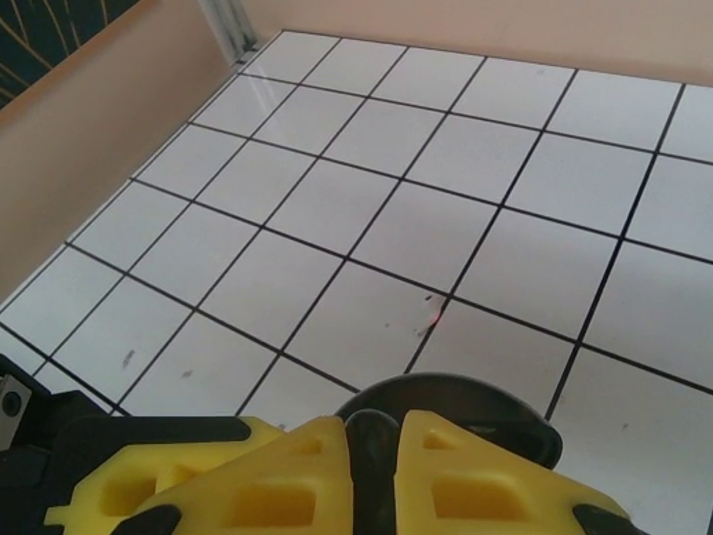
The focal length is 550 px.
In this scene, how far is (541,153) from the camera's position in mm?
492

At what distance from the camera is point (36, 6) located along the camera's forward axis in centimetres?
56.1

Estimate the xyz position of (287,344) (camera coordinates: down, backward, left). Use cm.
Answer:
(6.1, -44.0, 5.5)

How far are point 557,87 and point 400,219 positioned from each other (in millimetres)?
221

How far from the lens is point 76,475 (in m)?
0.11

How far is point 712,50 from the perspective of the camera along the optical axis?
0.47 meters

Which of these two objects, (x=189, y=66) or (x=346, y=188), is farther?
(x=189, y=66)

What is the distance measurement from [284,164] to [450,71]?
8.37 inches

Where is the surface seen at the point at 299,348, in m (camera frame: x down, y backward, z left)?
(0.063, -0.434, 0.045)

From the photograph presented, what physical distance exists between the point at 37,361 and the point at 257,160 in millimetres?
285

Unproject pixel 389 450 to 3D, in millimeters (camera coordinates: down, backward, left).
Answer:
(28, -83, -5)

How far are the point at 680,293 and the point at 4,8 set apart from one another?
667 millimetres

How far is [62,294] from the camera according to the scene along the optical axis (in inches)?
21.08

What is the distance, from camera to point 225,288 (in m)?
0.49

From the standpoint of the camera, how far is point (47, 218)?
630 millimetres

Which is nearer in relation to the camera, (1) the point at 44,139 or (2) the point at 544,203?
(2) the point at 544,203

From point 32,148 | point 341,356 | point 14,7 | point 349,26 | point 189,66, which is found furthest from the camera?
point 189,66

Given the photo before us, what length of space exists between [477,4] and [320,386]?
0.42 meters

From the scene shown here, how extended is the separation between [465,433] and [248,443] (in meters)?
0.05

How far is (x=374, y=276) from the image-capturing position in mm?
458

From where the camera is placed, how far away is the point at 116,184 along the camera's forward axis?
62.6cm

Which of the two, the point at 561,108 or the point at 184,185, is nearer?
the point at 561,108

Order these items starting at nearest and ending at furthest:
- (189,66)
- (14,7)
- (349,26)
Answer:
(14,7) → (349,26) → (189,66)
